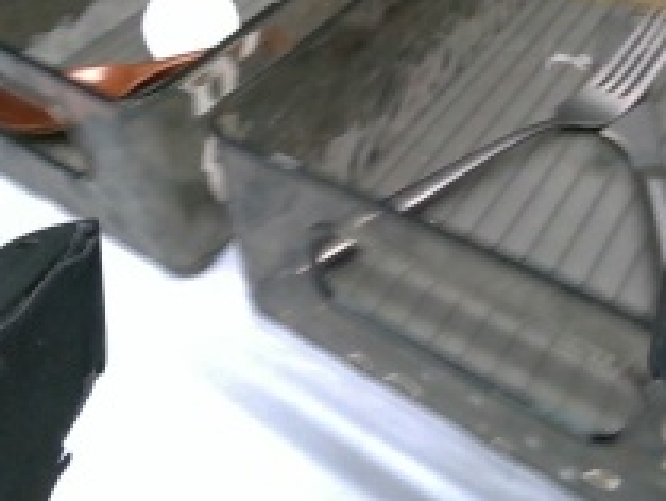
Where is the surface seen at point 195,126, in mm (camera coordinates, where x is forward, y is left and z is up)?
(203, 41, 37)

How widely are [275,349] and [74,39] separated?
0.209 metres

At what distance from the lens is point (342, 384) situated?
0.211 m

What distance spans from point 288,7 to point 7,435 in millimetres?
176

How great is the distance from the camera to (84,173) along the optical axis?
22.8 cm

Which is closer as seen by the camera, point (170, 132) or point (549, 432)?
point (549, 432)

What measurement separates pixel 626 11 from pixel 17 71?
27.8cm

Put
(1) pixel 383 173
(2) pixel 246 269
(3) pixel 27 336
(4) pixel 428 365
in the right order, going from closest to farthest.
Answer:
(3) pixel 27 336 < (4) pixel 428 365 < (2) pixel 246 269 < (1) pixel 383 173

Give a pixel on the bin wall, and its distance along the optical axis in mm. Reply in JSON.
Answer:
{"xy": [272, 205], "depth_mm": 177}

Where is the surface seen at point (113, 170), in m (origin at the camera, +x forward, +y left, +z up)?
(0.211, 0.068, 0.025)

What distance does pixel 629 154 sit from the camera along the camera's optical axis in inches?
10.38

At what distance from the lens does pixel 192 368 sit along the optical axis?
0.216 m

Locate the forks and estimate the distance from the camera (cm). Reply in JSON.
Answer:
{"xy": [591, 110], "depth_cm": 28.2}

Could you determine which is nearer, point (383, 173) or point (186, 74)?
point (186, 74)

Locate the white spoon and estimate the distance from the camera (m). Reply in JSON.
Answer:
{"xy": [192, 17], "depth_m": 0.313}

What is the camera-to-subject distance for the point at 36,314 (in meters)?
0.073

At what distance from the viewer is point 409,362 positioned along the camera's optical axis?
0.188 m

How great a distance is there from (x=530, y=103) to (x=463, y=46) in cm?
3.8

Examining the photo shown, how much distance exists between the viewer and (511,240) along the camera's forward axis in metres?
0.243

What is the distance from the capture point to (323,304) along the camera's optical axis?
19.6cm
